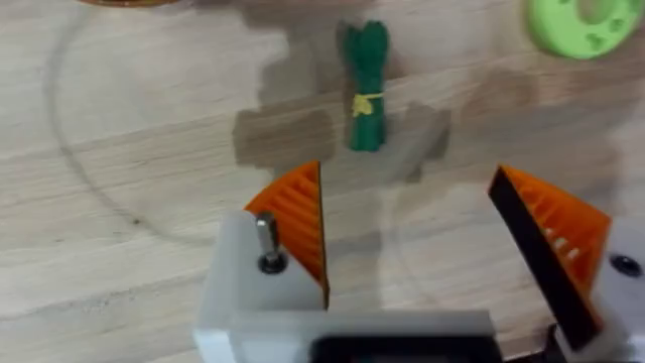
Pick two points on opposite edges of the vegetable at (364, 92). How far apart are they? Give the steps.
Physical size ≈ 9.7 cm
Edge pixels: (364, 22), (364, 150)
Size in pixels = 150 - 22 = 128 px
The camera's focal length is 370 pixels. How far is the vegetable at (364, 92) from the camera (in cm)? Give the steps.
Distance from the camera = focal length × physical size / size in pixels = 370 × 9.7 / 128 = 28.0 cm
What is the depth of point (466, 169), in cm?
33.5
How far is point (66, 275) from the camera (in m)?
0.306
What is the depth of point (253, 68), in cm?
29.3
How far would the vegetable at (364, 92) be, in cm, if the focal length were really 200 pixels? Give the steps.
Distance from the camera = focal length × physical size / size in pixels = 200 × 9.7 / 128 = 15.2 cm
